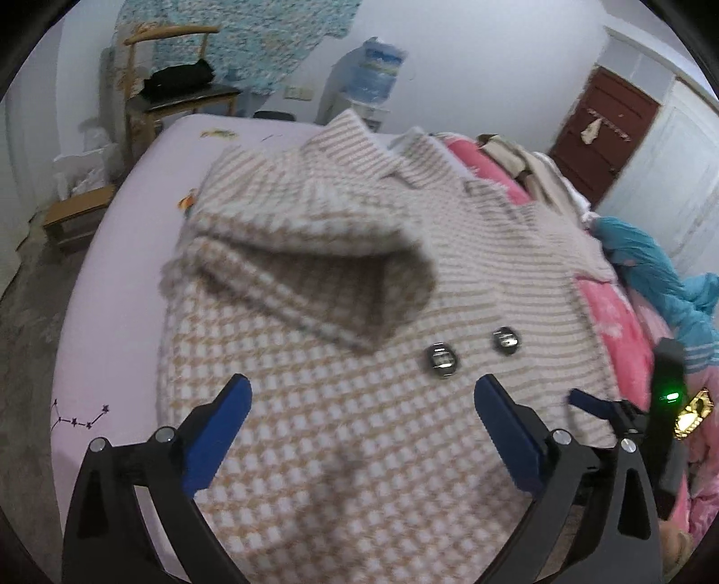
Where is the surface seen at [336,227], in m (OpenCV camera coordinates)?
(-0.013, -0.044, 0.154)

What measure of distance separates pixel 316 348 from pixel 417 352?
71 mm

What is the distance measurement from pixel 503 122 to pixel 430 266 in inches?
83.67

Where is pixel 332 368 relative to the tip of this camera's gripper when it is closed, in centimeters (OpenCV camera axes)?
(-1.5, 0.4, 3.6)

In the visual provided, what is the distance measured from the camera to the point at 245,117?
110.2 cm

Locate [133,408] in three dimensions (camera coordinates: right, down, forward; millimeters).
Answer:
(-125, 58, 108)

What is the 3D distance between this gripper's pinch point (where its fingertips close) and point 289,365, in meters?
0.049

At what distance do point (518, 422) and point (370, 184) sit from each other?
0.301m

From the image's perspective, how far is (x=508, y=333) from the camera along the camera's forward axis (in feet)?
0.710

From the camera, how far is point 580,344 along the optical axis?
9.91 inches

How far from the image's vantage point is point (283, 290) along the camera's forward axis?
6.75 inches

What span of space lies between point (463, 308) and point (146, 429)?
0.803ft

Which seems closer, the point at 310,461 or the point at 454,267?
the point at 310,461

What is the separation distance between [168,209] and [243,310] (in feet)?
0.457

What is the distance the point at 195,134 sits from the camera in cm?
29.8

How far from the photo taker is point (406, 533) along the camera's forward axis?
110 mm

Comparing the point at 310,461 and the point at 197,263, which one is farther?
the point at 197,263

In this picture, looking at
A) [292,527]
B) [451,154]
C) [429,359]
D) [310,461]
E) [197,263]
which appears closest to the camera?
[292,527]

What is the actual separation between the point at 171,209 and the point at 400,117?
62.12 inches

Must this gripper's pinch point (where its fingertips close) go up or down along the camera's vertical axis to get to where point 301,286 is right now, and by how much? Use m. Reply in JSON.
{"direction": "up", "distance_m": 0.046}

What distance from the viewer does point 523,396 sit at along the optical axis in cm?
19.1

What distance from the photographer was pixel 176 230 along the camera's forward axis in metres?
0.192

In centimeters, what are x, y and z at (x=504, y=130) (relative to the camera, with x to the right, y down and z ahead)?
(107.9, -128.6, 154.9)

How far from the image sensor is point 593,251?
40.0cm

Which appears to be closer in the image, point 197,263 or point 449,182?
point 197,263

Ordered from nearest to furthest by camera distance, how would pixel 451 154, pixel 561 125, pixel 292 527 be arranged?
1. pixel 292 527
2. pixel 451 154
3. pixel 561 125

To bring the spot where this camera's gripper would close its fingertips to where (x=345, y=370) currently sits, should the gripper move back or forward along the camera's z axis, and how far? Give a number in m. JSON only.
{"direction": "forward", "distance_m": 0.038}
